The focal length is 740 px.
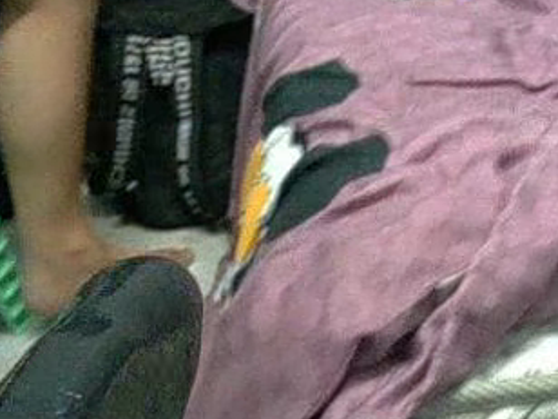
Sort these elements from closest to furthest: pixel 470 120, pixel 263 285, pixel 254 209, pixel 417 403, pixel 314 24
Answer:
pixel 417 403 → pixel 263 285 → pixel 470 120 → pixel 254 209 → pixel 314 24

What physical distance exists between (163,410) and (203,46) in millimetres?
1119

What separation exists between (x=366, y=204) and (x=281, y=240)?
0.05 meters

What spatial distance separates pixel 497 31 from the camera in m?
0.64

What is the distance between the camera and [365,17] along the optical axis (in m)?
0.70

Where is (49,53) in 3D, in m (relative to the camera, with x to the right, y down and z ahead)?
(-0.263, -0.180, 0.923)

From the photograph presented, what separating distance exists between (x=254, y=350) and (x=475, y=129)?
197 millimetres

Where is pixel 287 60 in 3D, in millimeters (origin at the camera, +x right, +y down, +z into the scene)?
(9, -130, 668)

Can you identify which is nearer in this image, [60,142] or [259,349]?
[259,349]

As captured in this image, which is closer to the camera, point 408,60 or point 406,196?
point 406,196

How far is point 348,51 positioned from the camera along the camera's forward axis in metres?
0.64

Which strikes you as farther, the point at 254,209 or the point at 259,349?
the point at 254,209

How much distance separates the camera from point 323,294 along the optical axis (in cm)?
32.3

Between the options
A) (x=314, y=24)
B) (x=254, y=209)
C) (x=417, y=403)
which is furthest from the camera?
(x=314, y=24)

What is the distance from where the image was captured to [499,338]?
30.9cm

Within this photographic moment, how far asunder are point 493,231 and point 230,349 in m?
0.14

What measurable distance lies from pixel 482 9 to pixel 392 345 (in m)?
0.49

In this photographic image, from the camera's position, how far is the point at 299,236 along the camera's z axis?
41.4cm

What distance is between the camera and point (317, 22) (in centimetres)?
71.8

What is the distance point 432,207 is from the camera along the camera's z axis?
33.5cm

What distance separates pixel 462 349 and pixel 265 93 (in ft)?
1.35

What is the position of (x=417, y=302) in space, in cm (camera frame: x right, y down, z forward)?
(5.9, 3.9, 30.8)

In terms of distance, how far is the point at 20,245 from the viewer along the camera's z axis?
0.99m
